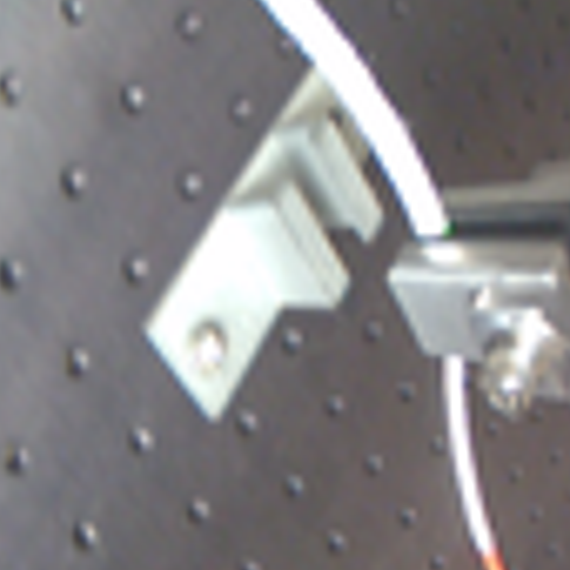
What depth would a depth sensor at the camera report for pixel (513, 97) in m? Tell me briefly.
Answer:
Measured from the camera, pixel (513, 97) is 0.294 m away.
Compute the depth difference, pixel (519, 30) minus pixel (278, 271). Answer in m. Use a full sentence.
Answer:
The distance from the camera to pixel (519, 30) exceeds that to pixel (278, 271) by 0.097 m.
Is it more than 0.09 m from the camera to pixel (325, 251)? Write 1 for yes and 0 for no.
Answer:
1
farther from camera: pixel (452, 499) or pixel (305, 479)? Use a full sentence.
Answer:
Checking pixel (452, 499) against pixel (305, 479), the farther from the camera turns out to be pixel (452, 499).
